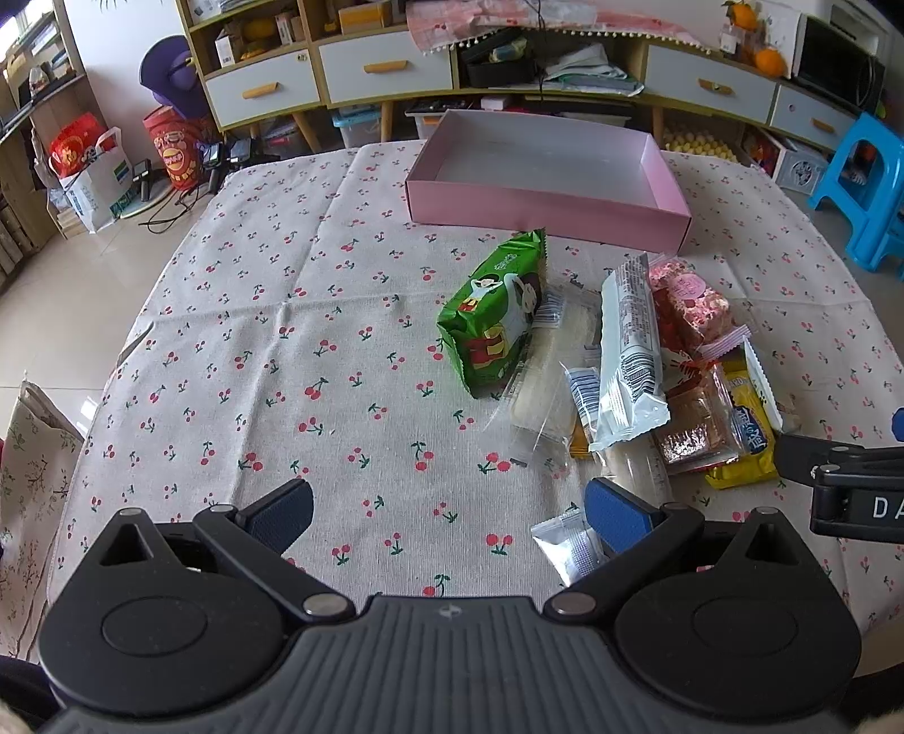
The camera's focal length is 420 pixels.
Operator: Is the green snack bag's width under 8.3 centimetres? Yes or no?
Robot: Yes
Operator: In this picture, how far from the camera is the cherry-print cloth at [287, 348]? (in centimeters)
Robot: 29.7
